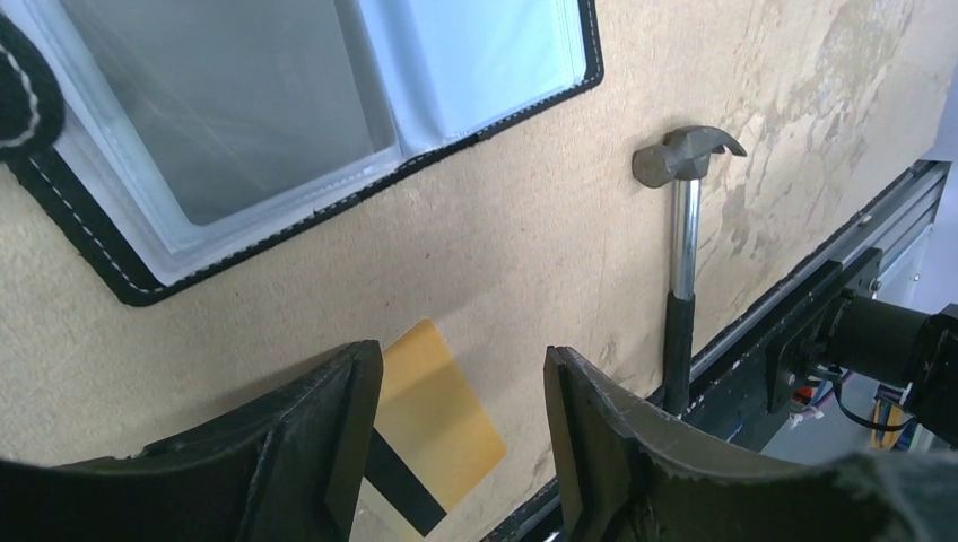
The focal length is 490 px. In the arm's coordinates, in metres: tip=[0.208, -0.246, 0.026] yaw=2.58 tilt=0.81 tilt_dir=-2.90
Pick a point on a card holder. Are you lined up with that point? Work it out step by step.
Card holder: pixel (258, 107)
Spot straight below the gripper: (426, 332)
Offset right in the picture ≈ -0.048 m
Offset up in the picture ≈ 0.071 m
Picture right, in the arm's axes = (cos(yaw), sin(yaw)) = (cos(2.58), sin(2.58)) = (-0.846, 0.533)
Picture up, in the arm's axes = (-sin(yaw), cos(yaw)) = (-0.533, -0.846)
Move = offset right × picture right + offset up × picture up = -0.048 × (-0.846, 0.533) + 0.071 × (-0.533, -0.846) = (0.003, -0.086) m
Goal = tip + move = (0.208, -0.246) + (0.003, -0.086) = (0.211, -0.332) m
Distance to move = √(0.003² + (-0.086)²) = 0.086 m
Lined up (within 0.02 m)? 0.086 ≥ 0.02, so no
